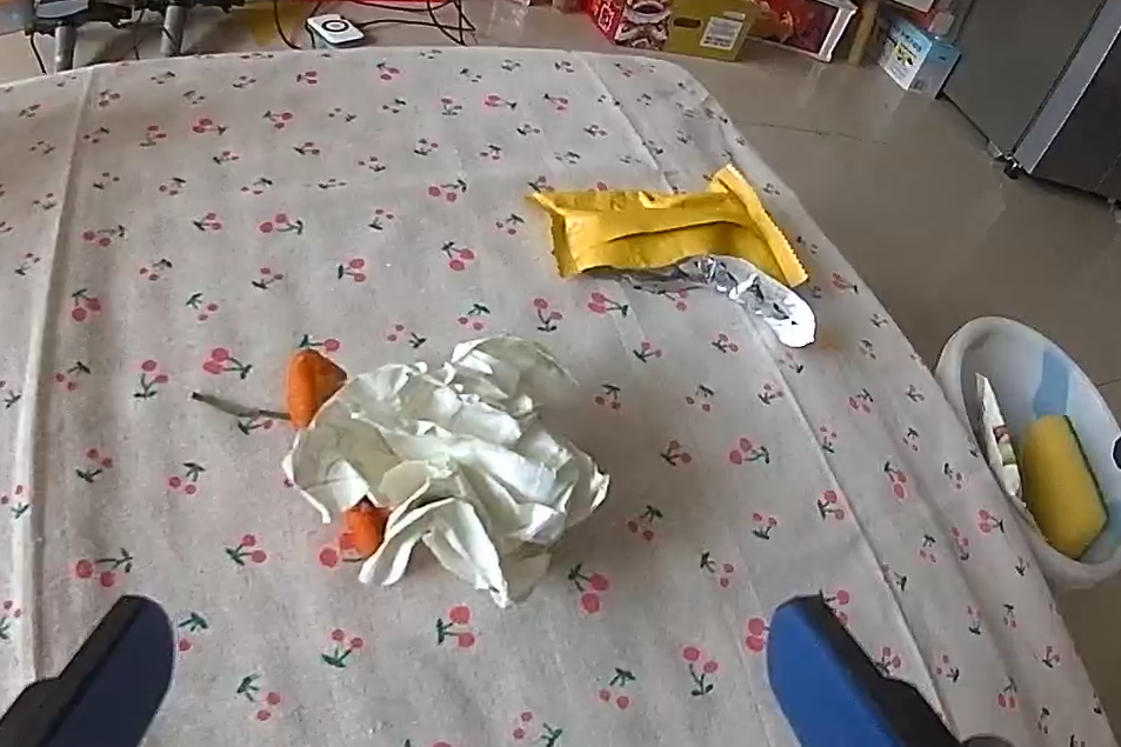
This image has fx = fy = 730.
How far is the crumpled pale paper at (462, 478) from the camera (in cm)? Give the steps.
Real size ≈ 7.2 cm
Endpoints: (383, 366), (533, 577)
Size in pixels = √((533 - 383)² + (577 - 366)²) = 259 px
Depth = focal length × real size / size in pixels = 730 × 7.2 / 259 = 20.3 cm
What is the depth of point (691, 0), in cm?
107.8
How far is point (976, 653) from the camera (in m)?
0.23
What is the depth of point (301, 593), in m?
0.21
